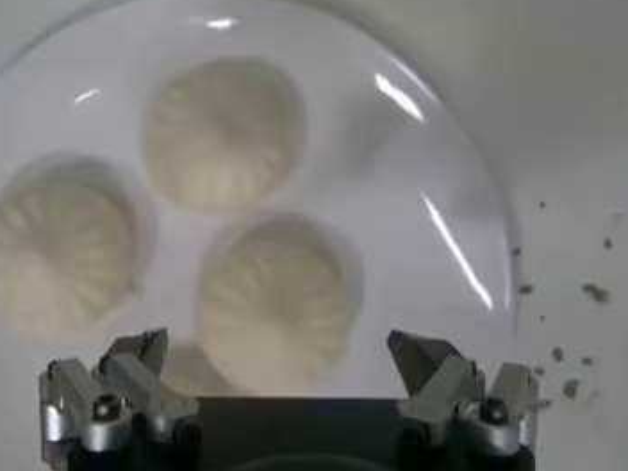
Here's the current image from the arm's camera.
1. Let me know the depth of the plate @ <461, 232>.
13.2 in.
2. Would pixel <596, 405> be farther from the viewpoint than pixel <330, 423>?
Yep.
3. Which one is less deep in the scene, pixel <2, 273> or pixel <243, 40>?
Pixel <2, 273>.
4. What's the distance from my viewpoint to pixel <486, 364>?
13.3 in.
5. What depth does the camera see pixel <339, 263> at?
13.2 in.
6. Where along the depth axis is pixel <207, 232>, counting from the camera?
12.8 in.
